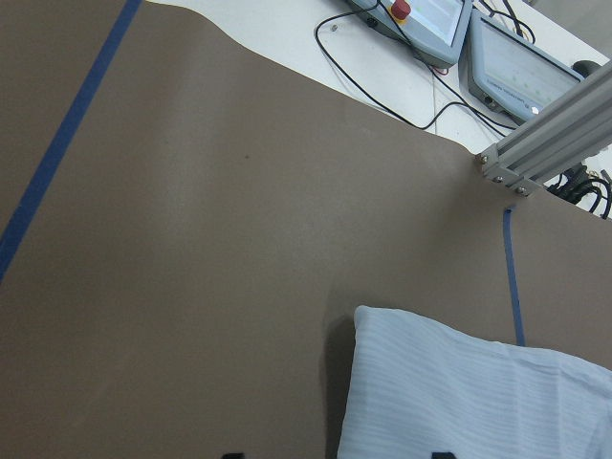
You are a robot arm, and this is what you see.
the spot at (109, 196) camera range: 28.5 cm.
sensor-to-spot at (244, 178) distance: 33.9 cm.
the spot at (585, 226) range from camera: 52.9 cm.
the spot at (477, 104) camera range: 74.1 cm.
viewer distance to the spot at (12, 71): 29.2 cm.
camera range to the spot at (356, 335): 30.1 cm.
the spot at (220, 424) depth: 25.7 cm.
